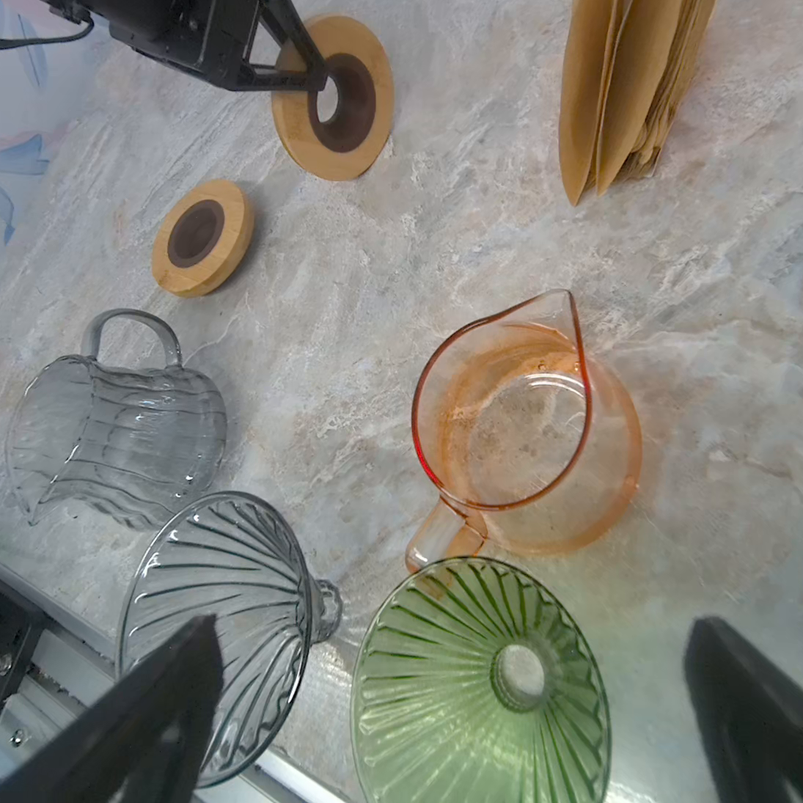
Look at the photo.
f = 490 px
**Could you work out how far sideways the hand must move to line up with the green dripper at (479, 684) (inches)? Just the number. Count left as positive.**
-0.5

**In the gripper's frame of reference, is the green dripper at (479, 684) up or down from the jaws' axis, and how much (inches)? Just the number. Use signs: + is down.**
5.5

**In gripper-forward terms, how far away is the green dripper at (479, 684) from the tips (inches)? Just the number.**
3.1

